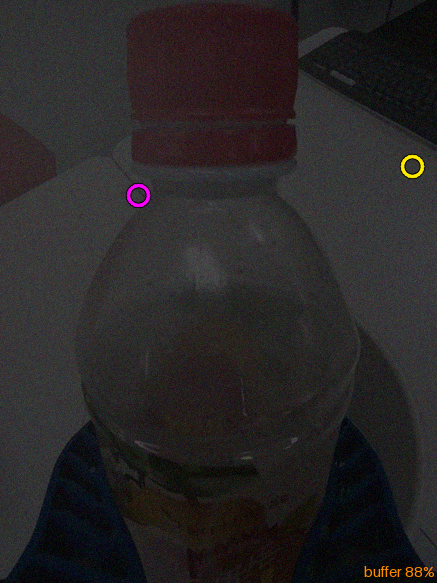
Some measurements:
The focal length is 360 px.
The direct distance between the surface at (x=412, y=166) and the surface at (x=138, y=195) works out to 46 centimetres.
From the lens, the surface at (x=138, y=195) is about 63 centimetres away.
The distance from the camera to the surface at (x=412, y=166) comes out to 58 centimetres.
